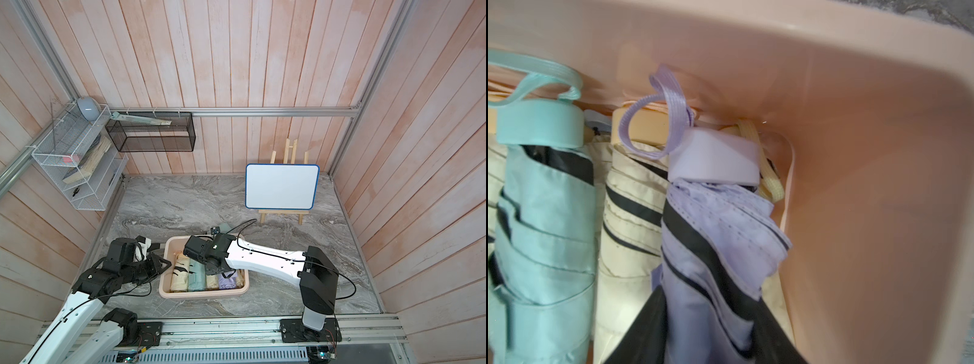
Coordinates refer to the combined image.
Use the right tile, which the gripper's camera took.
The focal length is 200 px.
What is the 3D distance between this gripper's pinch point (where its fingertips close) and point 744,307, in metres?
0.028

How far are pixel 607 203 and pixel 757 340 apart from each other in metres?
0.107

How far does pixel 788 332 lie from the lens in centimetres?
16.7

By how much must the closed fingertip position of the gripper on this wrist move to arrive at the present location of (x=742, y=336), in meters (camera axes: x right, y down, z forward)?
(0.015, 0.000, -0.024)

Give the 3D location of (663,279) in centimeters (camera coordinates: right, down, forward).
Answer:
(-2.6, 3.4, 7.4)

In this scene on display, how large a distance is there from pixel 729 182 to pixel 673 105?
0.035 metres

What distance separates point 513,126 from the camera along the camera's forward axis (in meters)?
0.087

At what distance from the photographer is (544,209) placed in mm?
99

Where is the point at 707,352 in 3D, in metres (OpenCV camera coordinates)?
(-0.009, 0.055, 0.071)

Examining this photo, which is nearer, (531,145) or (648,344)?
(648,344)

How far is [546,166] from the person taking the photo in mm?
98

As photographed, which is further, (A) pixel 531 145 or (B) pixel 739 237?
(A) pixel 531 145

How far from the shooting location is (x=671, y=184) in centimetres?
7.9

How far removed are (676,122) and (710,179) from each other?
0.080 ft

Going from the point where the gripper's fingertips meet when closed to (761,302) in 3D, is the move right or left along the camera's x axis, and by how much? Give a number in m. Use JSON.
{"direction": "right", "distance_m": 0.022}

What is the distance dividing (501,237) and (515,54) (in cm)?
8.7

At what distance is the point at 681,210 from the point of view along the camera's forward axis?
0.074 meters

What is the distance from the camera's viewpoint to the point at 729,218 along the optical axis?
75mm

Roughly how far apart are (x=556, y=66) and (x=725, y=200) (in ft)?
0.280

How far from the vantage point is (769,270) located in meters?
0.074

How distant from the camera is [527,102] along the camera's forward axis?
3.44 inches

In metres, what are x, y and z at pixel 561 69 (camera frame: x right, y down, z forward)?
(-0.070, -0.044, 0.076)

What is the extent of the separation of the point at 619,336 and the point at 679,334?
0.084m
